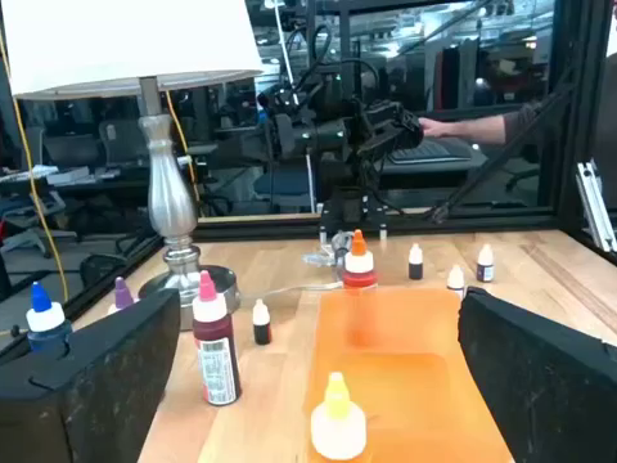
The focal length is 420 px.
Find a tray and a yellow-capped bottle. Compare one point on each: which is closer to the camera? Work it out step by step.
Tray: at (396, 347), depth ≈ 41.1 cm
Yellow-capped bottle: at (338, 414), depth ≈ 20.0 cm
Compare the depths: 20.0 < 41.1
Answer: yellow-capped bottle
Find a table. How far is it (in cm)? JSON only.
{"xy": [589, 302], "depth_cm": 47.0}
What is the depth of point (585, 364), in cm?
6.6
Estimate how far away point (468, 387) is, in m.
0.349
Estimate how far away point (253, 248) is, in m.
0.741
